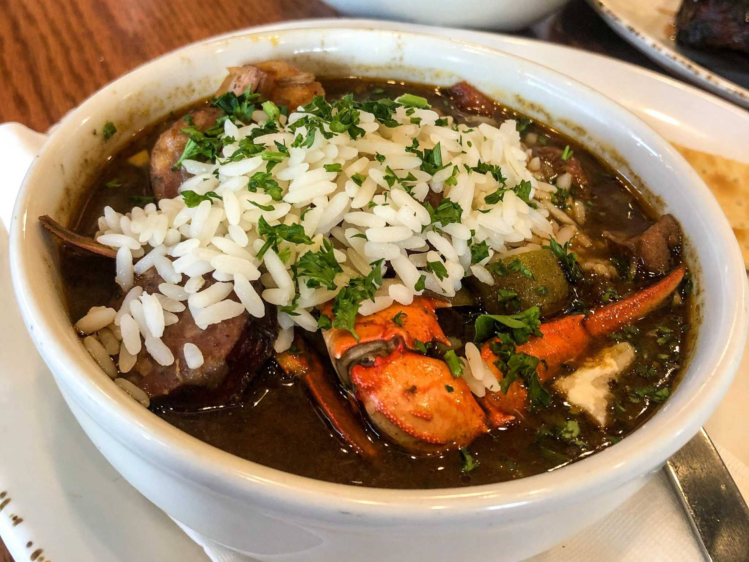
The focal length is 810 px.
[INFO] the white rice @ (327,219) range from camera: 0.169 meters
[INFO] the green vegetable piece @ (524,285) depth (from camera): 0.183 meters
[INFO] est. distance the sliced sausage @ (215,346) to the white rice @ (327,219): 0.035 meters
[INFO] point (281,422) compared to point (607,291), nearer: point (281,422)
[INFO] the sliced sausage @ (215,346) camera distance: 0.163 meters
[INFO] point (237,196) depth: 0.170 meters
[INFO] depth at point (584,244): 0.204 meters
